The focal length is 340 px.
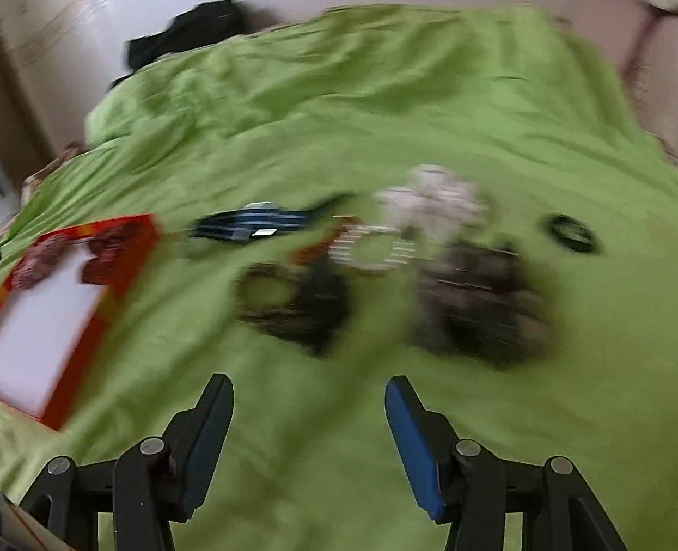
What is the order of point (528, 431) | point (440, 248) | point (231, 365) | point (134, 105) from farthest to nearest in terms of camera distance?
point (134, 105) > point (440, 248) > point (231, 365) > point (528, 431)

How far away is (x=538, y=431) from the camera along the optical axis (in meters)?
0.156

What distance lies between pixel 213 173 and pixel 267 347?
0.308 metres

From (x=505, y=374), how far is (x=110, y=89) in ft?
3.337

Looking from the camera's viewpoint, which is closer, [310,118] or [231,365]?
[231,365]

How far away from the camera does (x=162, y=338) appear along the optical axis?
243 millimetres

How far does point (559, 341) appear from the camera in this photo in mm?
193

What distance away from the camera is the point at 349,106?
1.529ft

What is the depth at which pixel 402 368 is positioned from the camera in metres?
0.206

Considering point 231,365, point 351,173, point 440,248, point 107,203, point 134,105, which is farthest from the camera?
point 134,105

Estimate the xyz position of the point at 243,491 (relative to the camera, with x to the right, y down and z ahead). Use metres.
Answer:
(-0.051, 0.120, 0.152)

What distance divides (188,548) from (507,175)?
43.8 cm

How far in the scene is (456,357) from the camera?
204 millimetres

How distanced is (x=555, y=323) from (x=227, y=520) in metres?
0.247

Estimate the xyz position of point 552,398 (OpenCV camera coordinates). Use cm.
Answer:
(13.6, 7.4, 16.8)

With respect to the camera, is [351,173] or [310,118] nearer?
[351,173]

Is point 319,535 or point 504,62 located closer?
point 319,535

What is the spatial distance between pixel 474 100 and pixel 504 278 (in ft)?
1.252

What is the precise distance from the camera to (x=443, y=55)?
0.421 metres

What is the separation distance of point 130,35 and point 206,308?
991 millimetres

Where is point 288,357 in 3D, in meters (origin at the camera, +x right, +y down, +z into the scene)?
(-0.034, 0.056, 0.221)

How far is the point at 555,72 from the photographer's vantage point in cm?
34.0

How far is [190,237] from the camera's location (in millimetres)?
311
